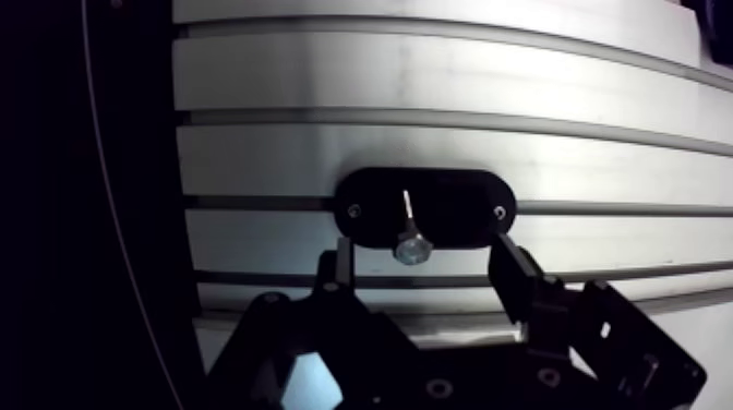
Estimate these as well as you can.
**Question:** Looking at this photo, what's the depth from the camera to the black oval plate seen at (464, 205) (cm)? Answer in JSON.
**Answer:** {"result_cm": 22.6}

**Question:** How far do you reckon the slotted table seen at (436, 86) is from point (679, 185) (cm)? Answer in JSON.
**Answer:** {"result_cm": 19.6}

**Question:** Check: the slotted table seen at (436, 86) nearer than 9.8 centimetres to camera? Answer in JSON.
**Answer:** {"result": false}

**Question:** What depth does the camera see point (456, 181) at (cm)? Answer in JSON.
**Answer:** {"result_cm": 22.6}

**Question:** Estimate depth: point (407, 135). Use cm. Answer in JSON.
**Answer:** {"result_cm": 22.5}

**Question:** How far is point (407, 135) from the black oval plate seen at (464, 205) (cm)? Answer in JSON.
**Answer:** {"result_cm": 4.9}

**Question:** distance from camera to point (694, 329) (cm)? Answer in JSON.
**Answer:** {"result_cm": 26.4}

